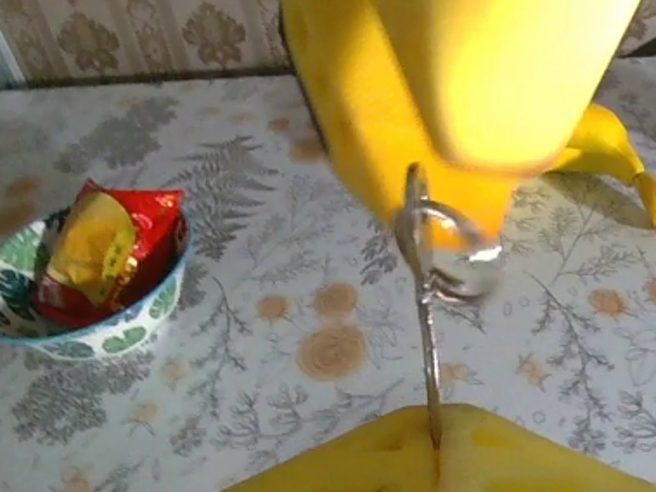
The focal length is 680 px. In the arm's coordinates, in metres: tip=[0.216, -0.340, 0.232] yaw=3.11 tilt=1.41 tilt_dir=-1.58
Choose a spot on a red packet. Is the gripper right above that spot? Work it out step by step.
Red packet: pixel (83, 272)
Going straight down, the gripper lands: below the picture
Gap right in the picture ≈ -0.221 m
Gap up in the picture ≈ 0.233 m
Picture right, in the arm's axes = (cos(yaw), sin(yaw)) = (cos(3.11), sin(3.11)) = (-1.000, 0.032)
Picture up, in the arm's axes = (-sin(yaw), cos(yaw)) = (-0.032, -1.000)
Move = gap right × picture right + gap up × picture up = -0.221 × (-1.000, 0.032) + 0.233 × (-0.032, -1.000) = (0.214, -0.240) m
Target = tip + move = (0.216, -0.340) + (0.214, -0.240) = (0.430, -0.580) m
Length of the move = √(0.214² + (-0.240)²) = 0.322 m
Lined up (within 0.02 m)? 0.322 ≥ 0.02, so no
